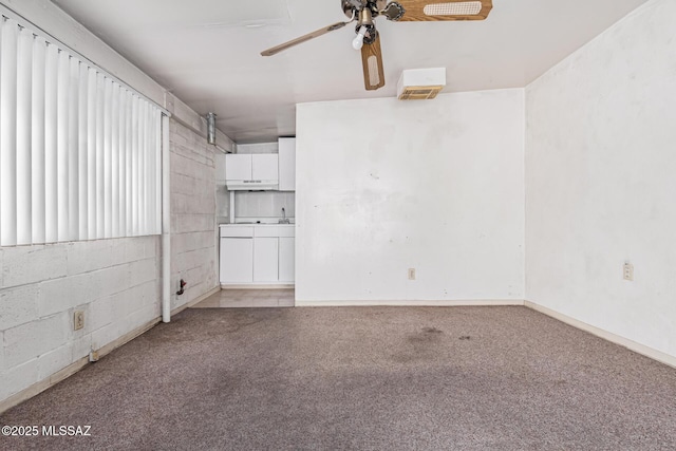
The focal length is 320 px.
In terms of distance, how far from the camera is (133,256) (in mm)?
2758

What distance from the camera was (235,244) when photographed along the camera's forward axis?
4770 mm

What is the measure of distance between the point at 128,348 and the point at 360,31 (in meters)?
2.75

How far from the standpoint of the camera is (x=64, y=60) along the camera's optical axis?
2.02 m

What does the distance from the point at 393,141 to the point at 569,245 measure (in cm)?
202

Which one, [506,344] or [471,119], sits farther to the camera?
[471,119]

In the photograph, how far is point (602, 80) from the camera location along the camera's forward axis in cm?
256

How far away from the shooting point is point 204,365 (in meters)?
2.18

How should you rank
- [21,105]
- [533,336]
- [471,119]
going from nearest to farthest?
[21,105]
[533,336]
[471,119]

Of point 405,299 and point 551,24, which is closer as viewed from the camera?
point 551,24

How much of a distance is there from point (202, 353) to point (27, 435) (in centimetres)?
102

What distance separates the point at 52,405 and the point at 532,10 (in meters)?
3.69

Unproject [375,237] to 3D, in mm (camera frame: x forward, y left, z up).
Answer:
(3729, -432, -134)

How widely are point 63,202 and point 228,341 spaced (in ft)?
4.90

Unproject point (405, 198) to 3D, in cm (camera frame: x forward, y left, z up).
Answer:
(370, -77, 31)

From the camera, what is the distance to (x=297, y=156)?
380 centimetres

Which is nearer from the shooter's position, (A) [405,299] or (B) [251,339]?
(B) [251,339]

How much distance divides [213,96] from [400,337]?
10.1 ft

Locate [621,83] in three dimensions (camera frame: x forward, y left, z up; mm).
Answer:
(2402, -2104, 1050)

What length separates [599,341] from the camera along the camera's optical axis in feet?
8.18

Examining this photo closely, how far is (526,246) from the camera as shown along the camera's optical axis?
3.59 meters

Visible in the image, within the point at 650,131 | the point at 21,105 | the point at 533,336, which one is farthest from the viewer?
the point at 533,336

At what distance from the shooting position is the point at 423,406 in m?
1.67
